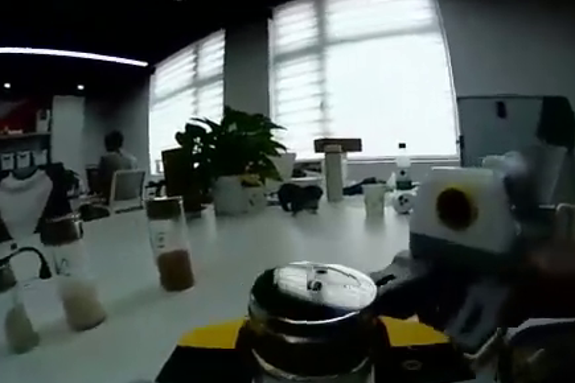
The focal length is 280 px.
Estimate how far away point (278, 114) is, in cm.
264.9
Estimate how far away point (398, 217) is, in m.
0.747
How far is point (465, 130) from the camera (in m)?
1.688
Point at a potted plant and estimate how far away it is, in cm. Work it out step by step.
Location: (231, 151)
Opposite edges: (191, 176), (278, 142)
Size in the image = √((278 - 191)² + (176 - 142)²) = 93 px
Physical size ≈ 31.6 cm
Distance from the camera = focal length × physical size / size in the image = 280 × 31.6 / 93 = 95.1 cm
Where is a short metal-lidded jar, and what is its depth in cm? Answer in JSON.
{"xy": [311, 318], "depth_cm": 7.4}
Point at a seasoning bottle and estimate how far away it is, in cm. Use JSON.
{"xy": [167, 221], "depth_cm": 31.3}
